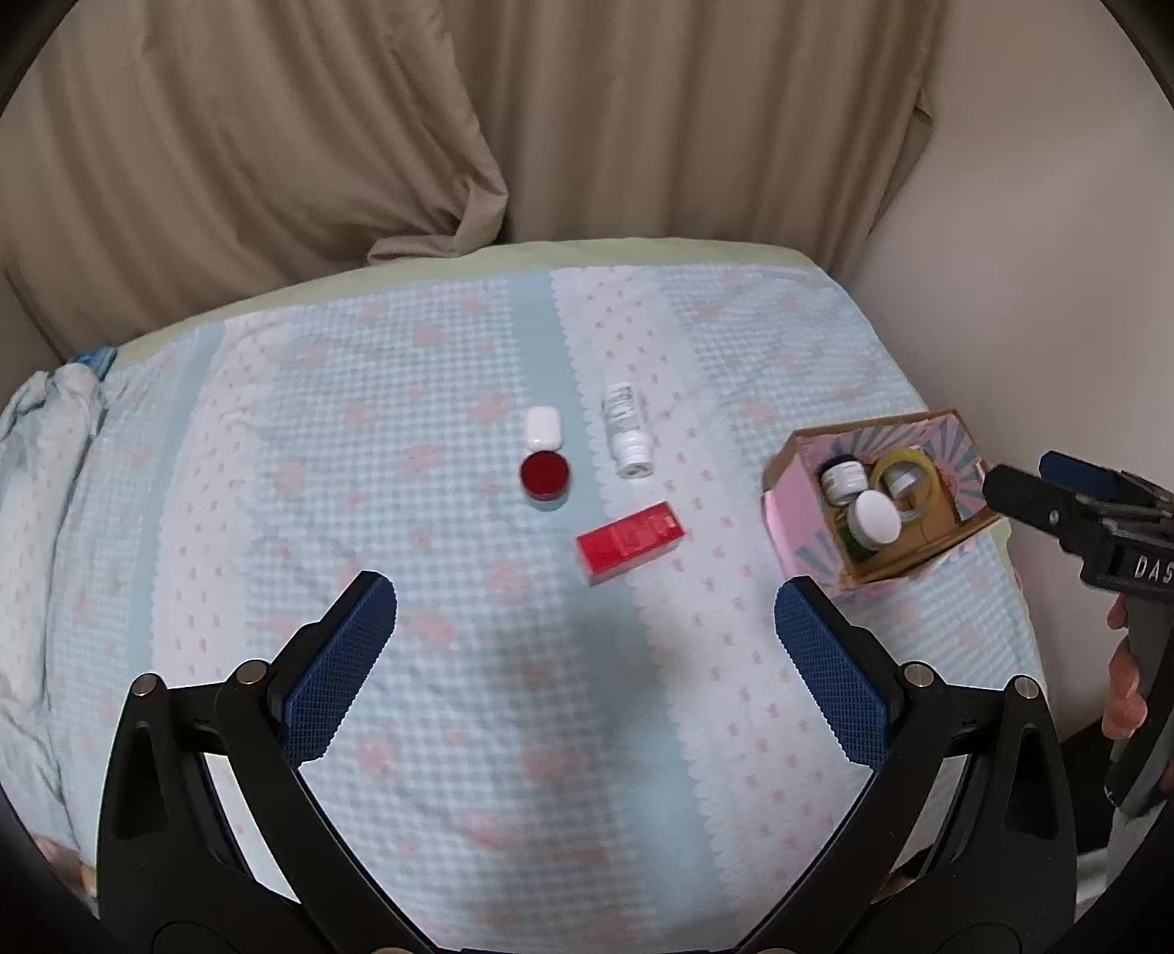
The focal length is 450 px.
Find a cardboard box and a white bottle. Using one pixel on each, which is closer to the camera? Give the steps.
Cardboard box: pixel (797, 511), depth ≈ 43.4 cm
White bottle: pixel (629, 442), depth ≈ 49.2 cm
Compare the depths: 43.4 < 49.2
Answer: cardboard box
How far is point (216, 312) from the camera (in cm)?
63.2
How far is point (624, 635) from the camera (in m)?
0.410
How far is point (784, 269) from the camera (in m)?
0.767
